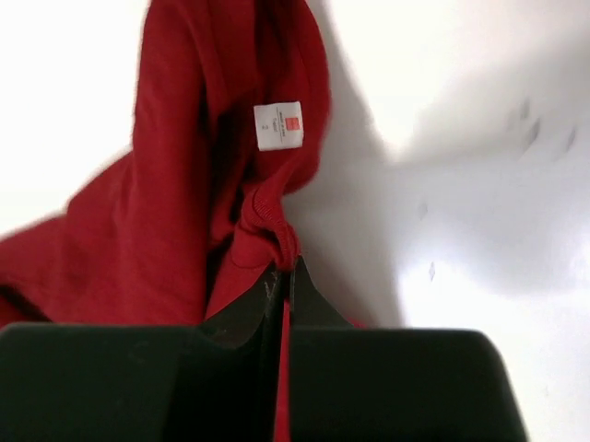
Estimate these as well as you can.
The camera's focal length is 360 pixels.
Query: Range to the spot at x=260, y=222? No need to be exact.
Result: about 16 centimeters
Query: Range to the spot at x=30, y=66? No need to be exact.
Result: about 26 centimeters
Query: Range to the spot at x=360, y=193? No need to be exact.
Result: about 20 centimeters
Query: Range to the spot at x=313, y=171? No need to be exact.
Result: about 19 centimeters
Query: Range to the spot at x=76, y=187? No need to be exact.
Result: about 29 centimeters
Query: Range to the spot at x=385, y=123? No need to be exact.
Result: about 18 centimeters
